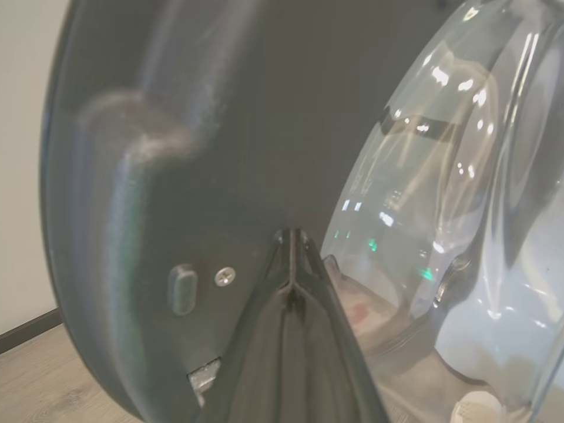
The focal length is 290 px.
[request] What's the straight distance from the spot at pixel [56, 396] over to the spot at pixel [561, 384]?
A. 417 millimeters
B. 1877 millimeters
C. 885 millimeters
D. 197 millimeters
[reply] C
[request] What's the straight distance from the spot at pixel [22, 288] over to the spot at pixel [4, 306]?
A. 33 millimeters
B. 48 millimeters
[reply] B
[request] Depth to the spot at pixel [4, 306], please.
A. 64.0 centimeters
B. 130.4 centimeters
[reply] A
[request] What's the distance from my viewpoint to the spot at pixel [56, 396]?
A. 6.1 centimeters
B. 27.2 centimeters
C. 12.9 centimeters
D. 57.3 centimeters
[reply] D
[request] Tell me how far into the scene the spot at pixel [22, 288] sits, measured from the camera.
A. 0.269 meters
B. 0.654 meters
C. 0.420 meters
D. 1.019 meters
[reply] B
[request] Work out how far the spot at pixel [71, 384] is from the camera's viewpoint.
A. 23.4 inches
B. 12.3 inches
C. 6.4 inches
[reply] A
